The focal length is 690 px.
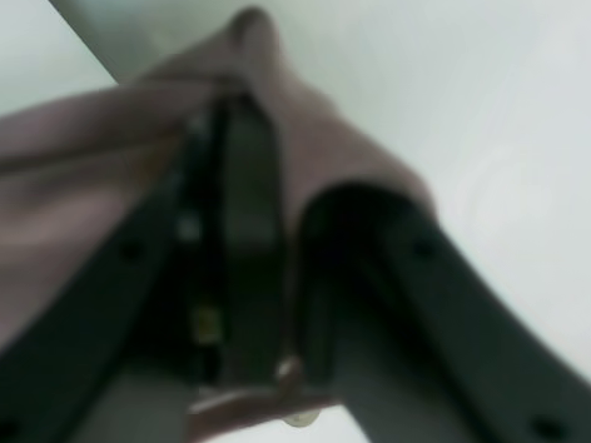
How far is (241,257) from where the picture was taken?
9.1 cm

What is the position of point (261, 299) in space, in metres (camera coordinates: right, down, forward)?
(-0.005, 0.011, 0.095)

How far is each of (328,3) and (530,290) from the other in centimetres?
32.6

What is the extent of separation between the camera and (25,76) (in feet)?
1.963

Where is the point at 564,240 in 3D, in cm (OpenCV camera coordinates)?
(23.7, 1.6, 61.3)

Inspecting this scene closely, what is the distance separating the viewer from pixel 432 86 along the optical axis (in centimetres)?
58.3

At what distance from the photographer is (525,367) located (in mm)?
68

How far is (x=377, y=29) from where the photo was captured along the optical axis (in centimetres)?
57.5

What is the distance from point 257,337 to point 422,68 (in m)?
0.514

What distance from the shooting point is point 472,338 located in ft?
0.233

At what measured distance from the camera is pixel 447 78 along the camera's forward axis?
57.3 centimetres

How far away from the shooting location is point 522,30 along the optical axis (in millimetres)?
528

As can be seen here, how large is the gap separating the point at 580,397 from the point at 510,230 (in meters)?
0.589

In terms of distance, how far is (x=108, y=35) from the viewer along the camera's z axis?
69.2 cm

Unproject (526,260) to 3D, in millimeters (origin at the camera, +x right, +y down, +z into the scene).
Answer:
(213, 36, 641)
